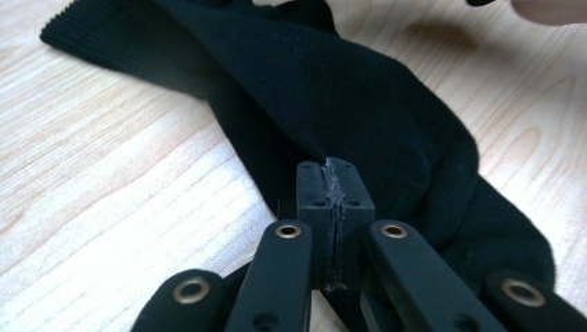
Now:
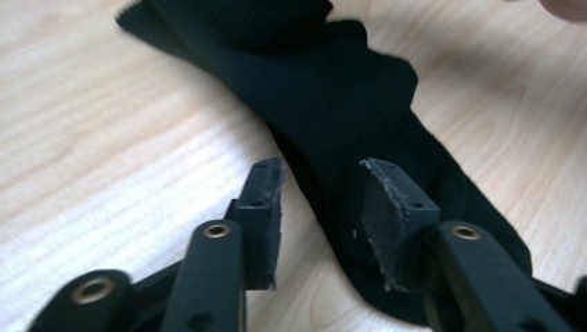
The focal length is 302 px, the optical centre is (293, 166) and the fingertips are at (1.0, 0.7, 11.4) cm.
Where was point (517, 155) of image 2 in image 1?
[575, 168]
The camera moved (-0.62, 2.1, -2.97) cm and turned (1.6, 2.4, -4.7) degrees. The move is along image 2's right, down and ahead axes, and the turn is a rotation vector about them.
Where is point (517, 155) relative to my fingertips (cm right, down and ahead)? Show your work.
Same point in image 1: (575, 168)
Lens distortion: small
Without the rotation = (575, 168) rotated by (-1.6, -2.4, 4.7) degrees = (551, 198)
Shift in y = 198 − 155 = 43 px
Pixels from centre = 198 − 166 = 32 px
Depth = (focal length × move down − pixels from centre × move ahead) / shift = (302 × 2.1 − 32 × (-2.97)) / 43 = (634.2 − (-95.04)) / 43 = 729.24 / 43 = 17.0 cm
Right of the camera = (x − centre x) × depth / focal length = (517 − 293) × 17.0 / 302 = 12.6 cm
Down from the camera = (y − centre y) × depth / focal length = (155 − 166) × 17.0 / 302 = -0.6 cm
From the fingertips = (right, down, depth) − fingertips = (12.6, -0.6, 17.0) − (1.0, 0.7, 11.4) = (11.6, -1.3, 5.6) cm
Between the fingers? no
